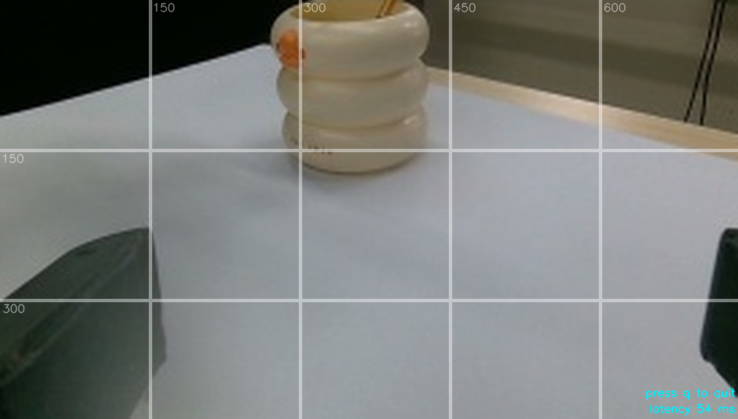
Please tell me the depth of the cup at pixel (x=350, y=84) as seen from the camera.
35.5 centimetres
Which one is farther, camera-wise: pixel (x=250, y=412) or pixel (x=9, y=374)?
Pixel (x=250, y=412)
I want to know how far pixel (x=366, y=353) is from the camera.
24.5 centimetres
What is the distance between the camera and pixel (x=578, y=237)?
31.0 centimetres
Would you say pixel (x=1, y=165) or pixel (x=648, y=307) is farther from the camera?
Pixel (x=1, y=165)
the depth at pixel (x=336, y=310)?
27.1 centimetres
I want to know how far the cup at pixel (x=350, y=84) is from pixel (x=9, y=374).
31.2 centimetres
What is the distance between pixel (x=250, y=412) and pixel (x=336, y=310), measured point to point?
6.5 centimetres
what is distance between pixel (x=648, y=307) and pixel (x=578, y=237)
6.0 centimetres
